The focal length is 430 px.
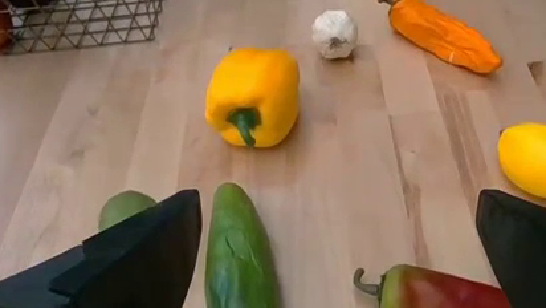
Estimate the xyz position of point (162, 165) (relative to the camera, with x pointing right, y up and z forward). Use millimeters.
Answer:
(-97, -10, 387)

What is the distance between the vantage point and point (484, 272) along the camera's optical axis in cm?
29.0

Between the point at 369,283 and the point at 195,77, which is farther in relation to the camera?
the point at 195,77

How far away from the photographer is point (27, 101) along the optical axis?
0.461 metres

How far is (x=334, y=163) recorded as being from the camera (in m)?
0.360

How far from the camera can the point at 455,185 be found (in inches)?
13.05

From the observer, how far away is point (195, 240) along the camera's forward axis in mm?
105

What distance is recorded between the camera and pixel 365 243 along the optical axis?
1.035 feet

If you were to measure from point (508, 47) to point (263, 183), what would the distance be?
28.1cm

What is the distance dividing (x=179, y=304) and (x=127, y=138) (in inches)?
13.33

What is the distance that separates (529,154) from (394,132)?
11.0cm

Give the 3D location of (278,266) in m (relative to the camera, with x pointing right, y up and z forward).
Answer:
(0.005, -0.082, 0.316)

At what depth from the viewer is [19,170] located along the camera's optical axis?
0.407m

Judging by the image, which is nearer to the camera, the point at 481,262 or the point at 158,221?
the point at 158,221

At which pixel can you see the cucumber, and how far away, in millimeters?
(239, 278), 274 millimeters

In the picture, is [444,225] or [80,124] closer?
[444,225]

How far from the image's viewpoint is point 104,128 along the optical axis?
1.390 feet

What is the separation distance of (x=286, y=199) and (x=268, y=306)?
97 millimetres
